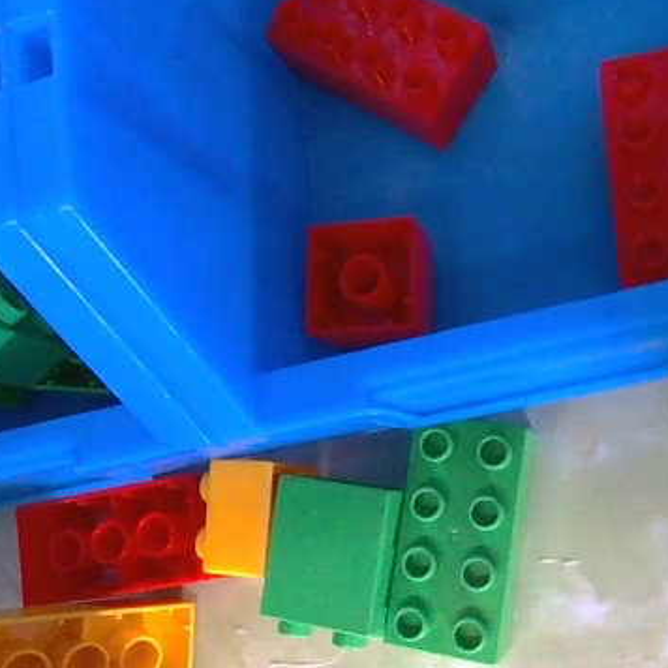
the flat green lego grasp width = 3 cm
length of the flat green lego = 6 cm
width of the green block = 3 cm
